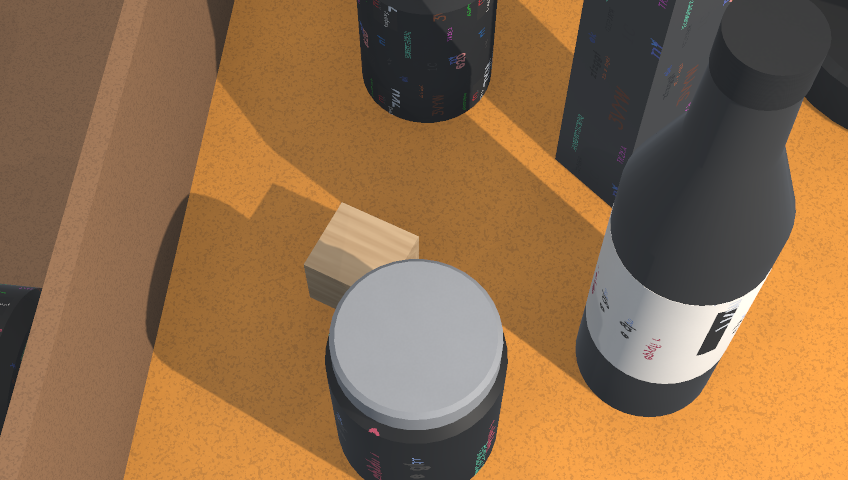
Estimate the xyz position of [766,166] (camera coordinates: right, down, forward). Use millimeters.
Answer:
(104, -22, 375)

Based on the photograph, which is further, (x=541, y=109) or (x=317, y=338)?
(x=541, y=109)

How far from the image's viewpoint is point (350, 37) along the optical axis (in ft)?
2.042

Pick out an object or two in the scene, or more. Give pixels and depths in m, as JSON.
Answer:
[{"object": "bottle", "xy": [701, 215], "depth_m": 0.391}]

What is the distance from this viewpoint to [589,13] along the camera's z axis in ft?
1.592

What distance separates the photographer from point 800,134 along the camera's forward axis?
0.596m

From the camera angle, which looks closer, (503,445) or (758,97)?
(758,97)

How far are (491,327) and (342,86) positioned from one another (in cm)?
20.8

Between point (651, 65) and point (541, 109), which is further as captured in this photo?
point (541, 109)

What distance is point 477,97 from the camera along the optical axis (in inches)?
23.33

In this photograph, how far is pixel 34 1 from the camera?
629mm

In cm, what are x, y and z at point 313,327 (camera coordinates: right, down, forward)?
(-4.9, 3.9, 54.9)

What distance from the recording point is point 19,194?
57.7 centimetres

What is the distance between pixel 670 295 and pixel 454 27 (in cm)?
16.8

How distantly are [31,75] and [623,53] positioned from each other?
0.299m

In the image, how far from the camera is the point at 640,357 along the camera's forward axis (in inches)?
18.77

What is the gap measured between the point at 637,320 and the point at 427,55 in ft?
0.533

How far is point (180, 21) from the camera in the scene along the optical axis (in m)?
0.534
